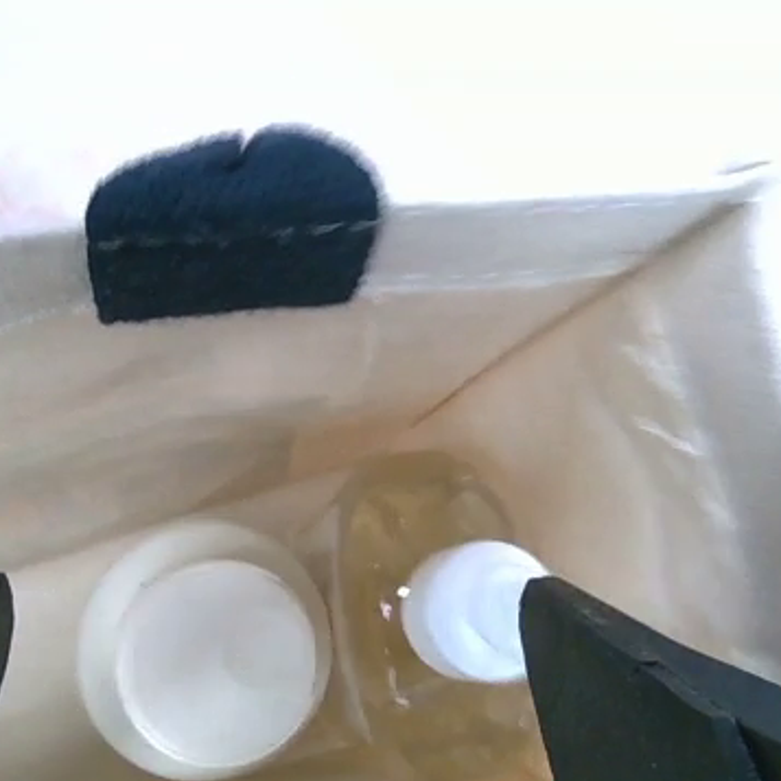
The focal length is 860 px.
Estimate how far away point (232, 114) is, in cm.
39.2
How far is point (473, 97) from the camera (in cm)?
41.3
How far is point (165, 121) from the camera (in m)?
0.387
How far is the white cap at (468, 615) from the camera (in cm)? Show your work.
Real size ≈ 2.9 cm
Edges: (457, 676), (483, 541)
Size in the image = √((483 − 457)² + (676 − 541)²) = 137 px
Distance = focal length × real size / size in the image = 860 × 2.9 / 137 = 18.2 cm
